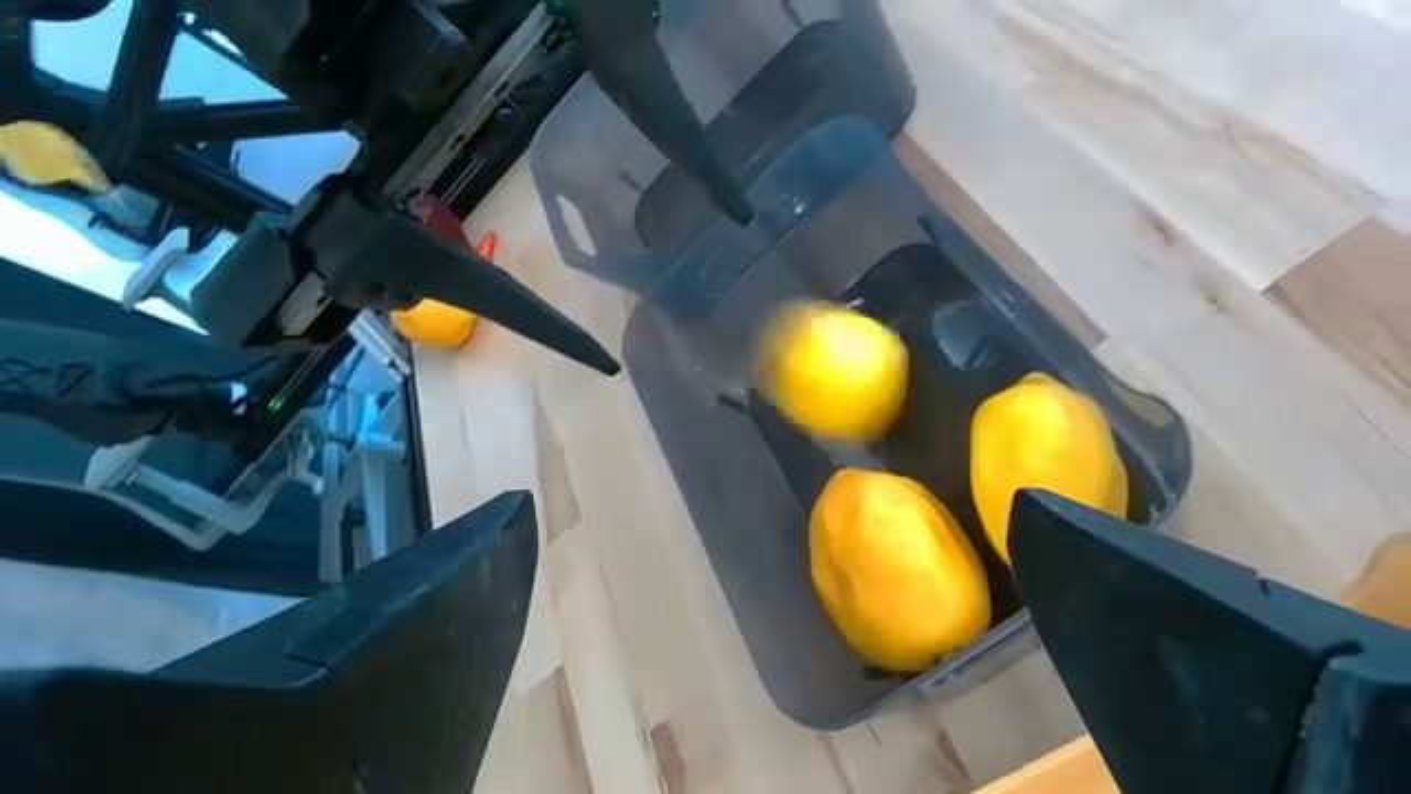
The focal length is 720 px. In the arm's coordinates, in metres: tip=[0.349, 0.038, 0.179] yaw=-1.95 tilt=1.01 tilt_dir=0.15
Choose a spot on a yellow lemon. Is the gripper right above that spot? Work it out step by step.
Yellow lemon: at (894, 563)
Going straight down, the gripper lands at: (1099, 649)
Gap right in the picture: about -0.045 m
Gap up in the picture: about 0.025 m
Picture right, in the arm's axes = (cos(yaw), sin(yaw)) = (cos(-1.95), sin(-1.95)) = (-0.370, -0.929)
Picture up, in the arm's axes = (-sin(yaw), cos(yaw)) = (0.929, -0.370)
Move = gap right * picture right + gap up * picture up = -0.045 * (-0.370, -0.929) + 0.025 * (0.929, -0.370) = (0.040, 0.033) m
Goal = tip + move = (0.349, 0.038) + (0.040, 0.033) = (0.389, 0.071) m
Distance to move = sqrt(0.040^2 + 0.033^2) = 0.052 m
Lined up (within 0.02 m)? 0.052 >= 0.02, so no
